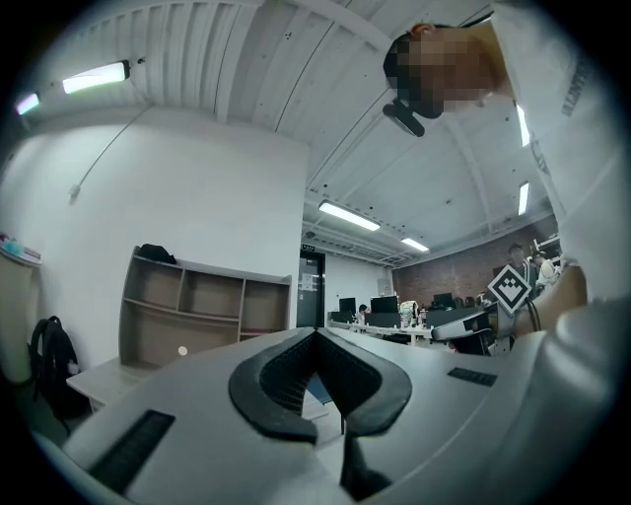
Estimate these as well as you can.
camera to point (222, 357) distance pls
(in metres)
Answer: around 0.057 metres
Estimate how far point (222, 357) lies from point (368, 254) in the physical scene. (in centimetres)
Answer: around 500.4 centimetres
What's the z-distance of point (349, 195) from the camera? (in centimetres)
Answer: around 231.0 centimetres
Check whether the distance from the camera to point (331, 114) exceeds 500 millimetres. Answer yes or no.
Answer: yes
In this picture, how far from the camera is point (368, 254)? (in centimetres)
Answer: around 471.0 centimetres
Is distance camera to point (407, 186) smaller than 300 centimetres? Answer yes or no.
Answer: yes
